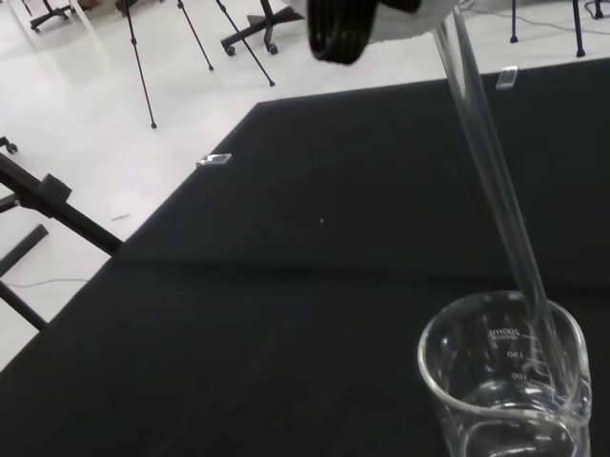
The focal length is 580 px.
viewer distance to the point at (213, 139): 8.8 ft
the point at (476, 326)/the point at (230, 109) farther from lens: The point at (230, 109)
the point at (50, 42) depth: 18.4 ft
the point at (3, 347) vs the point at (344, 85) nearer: The point at (3, 347)
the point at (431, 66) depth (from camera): 8.4 ft
